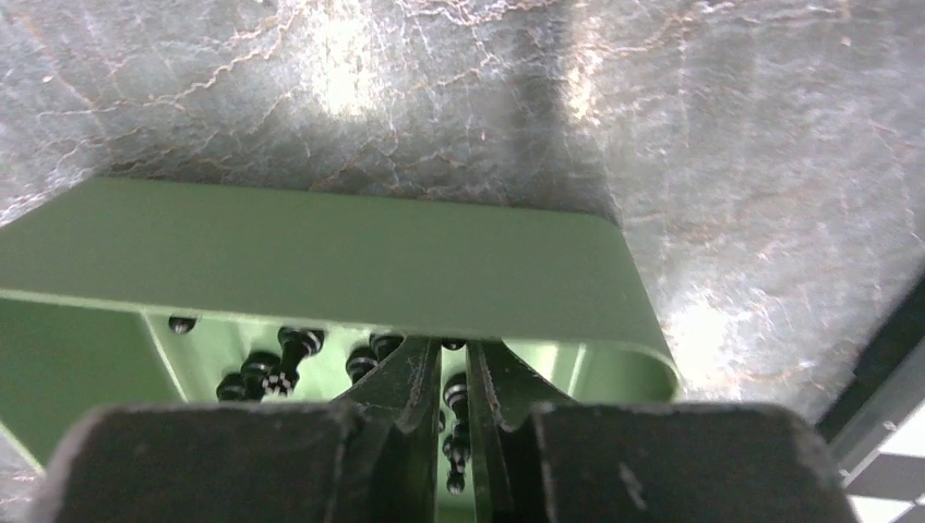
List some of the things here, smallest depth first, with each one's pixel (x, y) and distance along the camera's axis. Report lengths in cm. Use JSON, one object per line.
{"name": "black chess piece", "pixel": [259, 364], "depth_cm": 18.9}
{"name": "black chess piece", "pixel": [232, 387], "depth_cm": 19.9}

